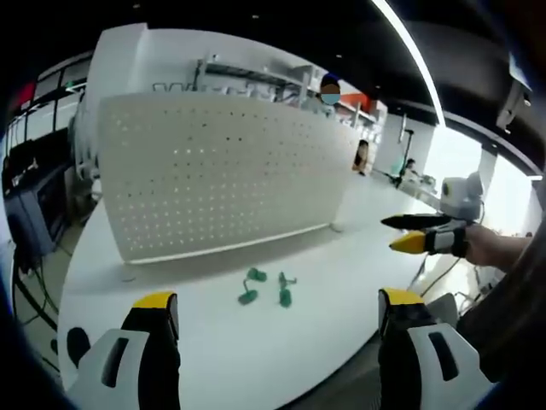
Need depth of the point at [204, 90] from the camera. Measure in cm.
Roughly 160.5 cm.
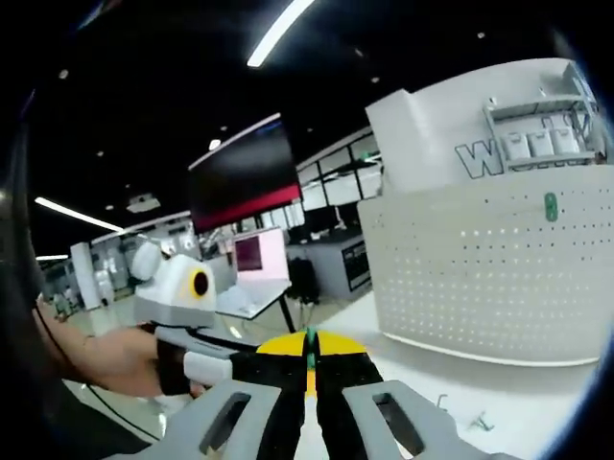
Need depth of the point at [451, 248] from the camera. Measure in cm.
Roughly 30.5 cm.
